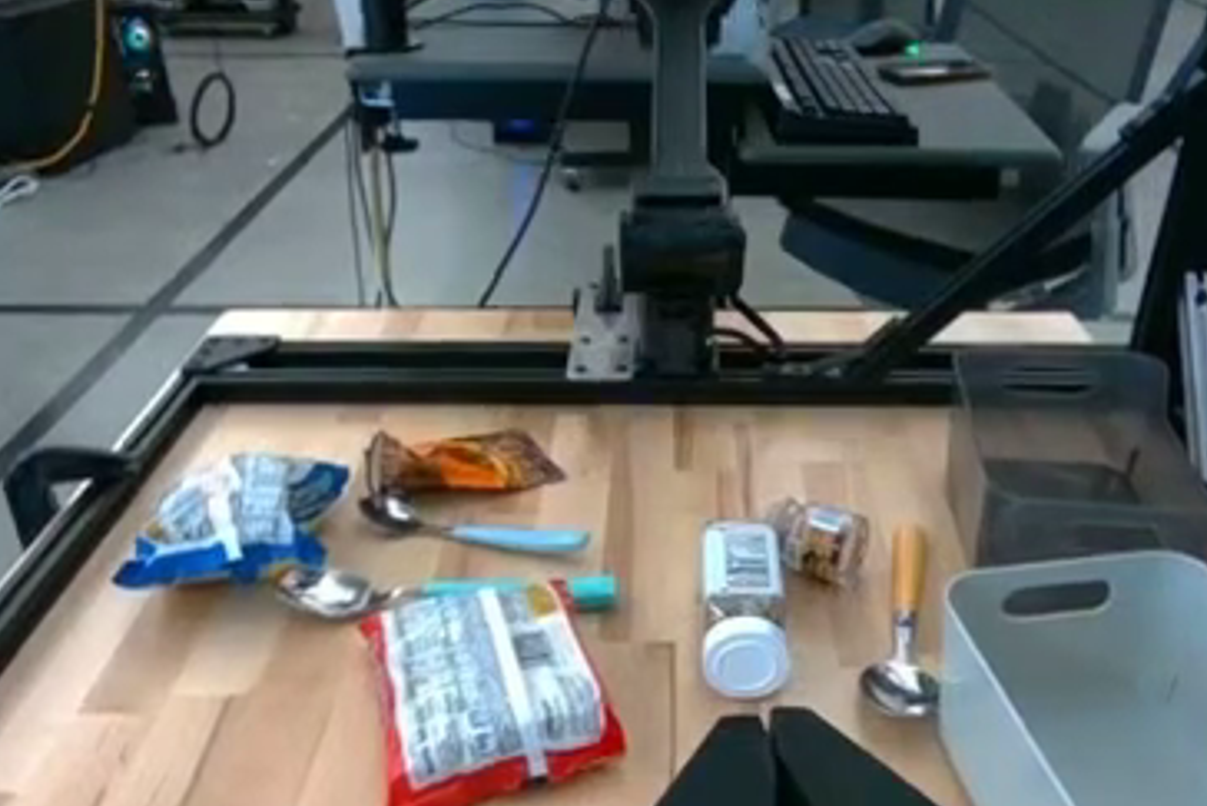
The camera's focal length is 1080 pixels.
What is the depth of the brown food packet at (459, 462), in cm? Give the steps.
Actual size ≈ 12.4 cm
Opposite edges: (369, 462), (552, 462)
Apparent size = 552 − 369 = 183 px
Depth = focal length × actual size / apparent size = 1080 × 12.4 / 183 = 73.2 cm
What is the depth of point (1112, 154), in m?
0.719
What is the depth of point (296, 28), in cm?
580.7
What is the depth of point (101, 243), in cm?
359.9
